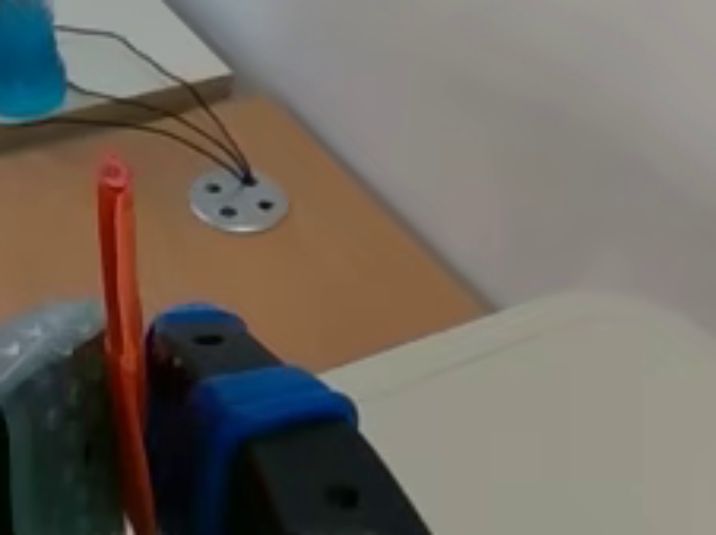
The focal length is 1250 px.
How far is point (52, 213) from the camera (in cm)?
90.3
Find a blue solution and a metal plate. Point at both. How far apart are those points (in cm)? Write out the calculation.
Blue solution: at (23, 77), depth ≈ 96.4 cm
Metal plate: at (232, 204), depth ≈ 92.9 cm
Offset in the image plane ≈ 19.2 cm
Depth offset = 96.4 - 92.9 = 3.5 cm
Straight-line distance = √(offset in the image plane² + depth offset²) = √(19.2² + 3.5²) = 19.5 cm
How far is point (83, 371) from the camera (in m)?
0.116
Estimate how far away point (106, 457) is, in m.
0.123
